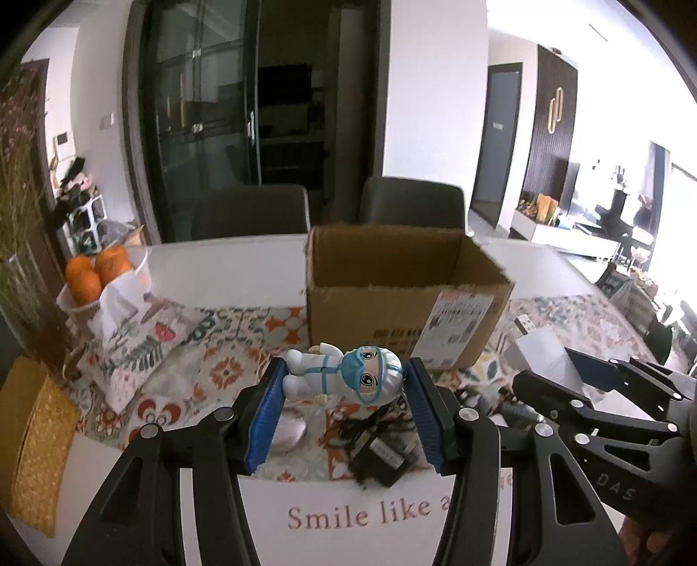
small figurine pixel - (344, 375)
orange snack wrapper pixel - can't see any orange snack wrapper
